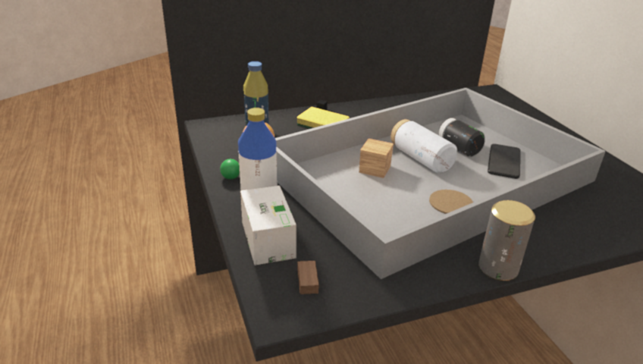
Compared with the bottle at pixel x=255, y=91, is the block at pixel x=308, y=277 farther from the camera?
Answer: nope
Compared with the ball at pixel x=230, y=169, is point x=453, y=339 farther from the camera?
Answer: yep
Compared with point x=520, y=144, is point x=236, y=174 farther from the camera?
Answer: nope
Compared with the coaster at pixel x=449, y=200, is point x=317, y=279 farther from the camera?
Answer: nope
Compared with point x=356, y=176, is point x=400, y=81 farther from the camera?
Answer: yep
